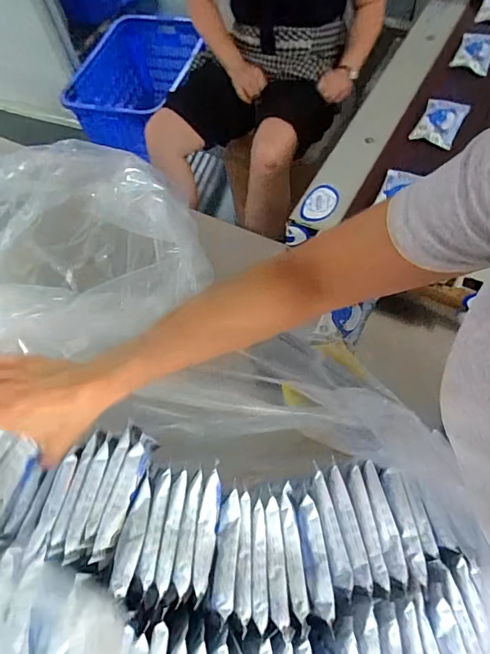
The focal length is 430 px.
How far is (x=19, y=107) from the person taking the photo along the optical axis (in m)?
2.372

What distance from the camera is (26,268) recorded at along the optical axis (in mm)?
930

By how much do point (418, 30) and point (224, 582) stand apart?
48.13 inches

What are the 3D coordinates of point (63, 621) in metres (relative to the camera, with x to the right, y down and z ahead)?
(-0.179, 0.292, 0.416)

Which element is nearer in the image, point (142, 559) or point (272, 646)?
point (272, 646)

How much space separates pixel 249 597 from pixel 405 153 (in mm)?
821

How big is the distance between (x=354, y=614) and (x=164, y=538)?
0.205 m

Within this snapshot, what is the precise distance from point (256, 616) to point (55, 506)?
248mm

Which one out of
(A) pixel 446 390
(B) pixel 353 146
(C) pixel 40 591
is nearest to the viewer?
(A) pixel 446 390

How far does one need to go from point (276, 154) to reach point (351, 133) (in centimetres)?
19.4

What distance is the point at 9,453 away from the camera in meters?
0.373

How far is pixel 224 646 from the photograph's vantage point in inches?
15.03

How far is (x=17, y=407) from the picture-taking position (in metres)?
0.372

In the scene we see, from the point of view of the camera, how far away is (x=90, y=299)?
2.459ft

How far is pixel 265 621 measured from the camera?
15.71 inches

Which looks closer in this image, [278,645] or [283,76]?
[278,645]

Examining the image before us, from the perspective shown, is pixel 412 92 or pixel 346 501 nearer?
pixel 346 501

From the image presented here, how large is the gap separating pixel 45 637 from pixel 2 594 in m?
0.062

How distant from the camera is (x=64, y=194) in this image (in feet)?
3.302

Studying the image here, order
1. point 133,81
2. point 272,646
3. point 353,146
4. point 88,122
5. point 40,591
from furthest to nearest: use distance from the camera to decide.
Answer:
point 133,81 → point 88,122 → point 353,146 → point 40,591 → point 272,646

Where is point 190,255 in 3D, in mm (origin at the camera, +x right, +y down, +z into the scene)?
(-103, -136, 811)

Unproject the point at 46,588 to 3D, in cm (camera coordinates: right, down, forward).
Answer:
(-20.4, 26.9, 43.3)

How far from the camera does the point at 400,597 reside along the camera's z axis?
398 mm
